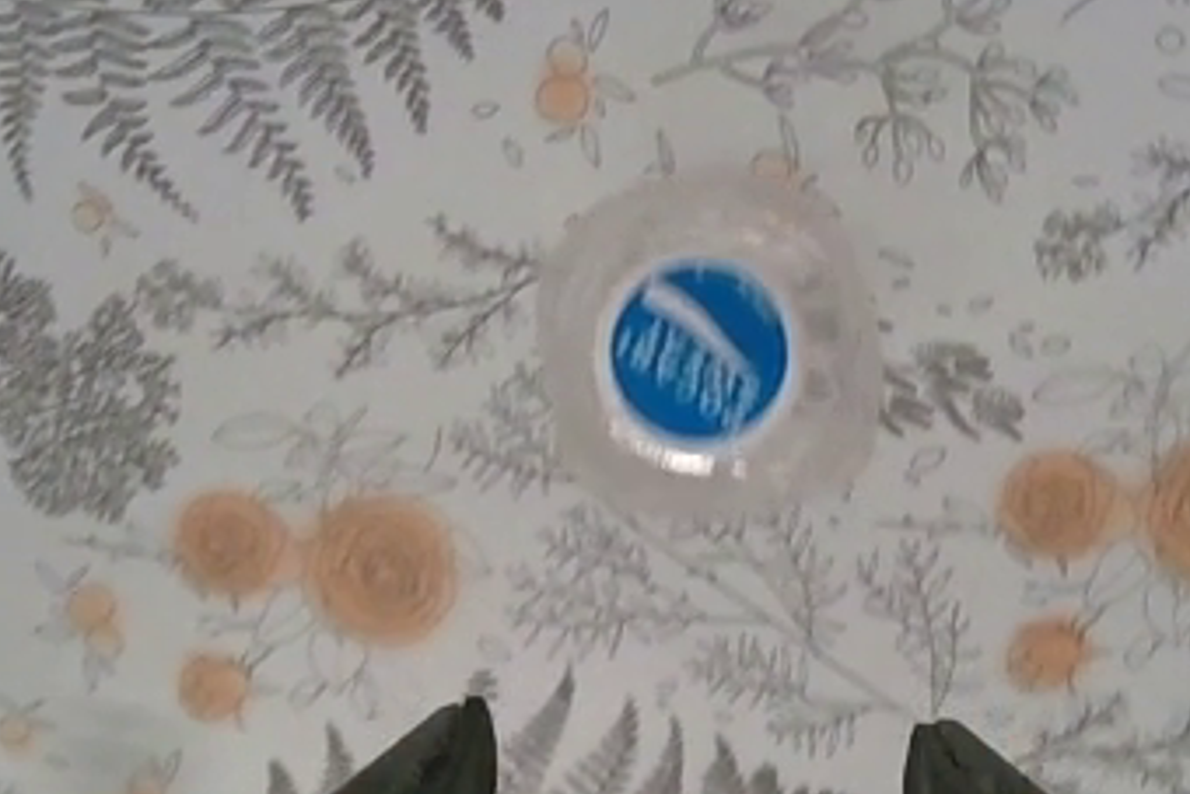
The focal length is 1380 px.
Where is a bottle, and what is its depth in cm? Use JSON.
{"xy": [701, 320], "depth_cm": 18.8}
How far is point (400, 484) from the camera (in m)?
0.36
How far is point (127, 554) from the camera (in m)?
0.36
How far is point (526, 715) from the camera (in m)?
0.37
